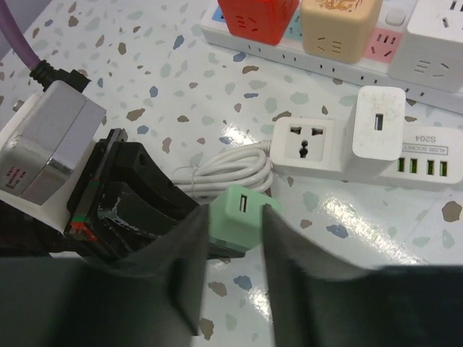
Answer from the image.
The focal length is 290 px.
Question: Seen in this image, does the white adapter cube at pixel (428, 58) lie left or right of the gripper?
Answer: right

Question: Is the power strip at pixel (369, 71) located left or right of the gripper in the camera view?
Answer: right

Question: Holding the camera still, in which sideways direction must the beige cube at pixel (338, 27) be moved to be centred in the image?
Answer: left

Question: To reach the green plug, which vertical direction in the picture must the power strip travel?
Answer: down

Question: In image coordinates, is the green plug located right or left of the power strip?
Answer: left

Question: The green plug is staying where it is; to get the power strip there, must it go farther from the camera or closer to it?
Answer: closer

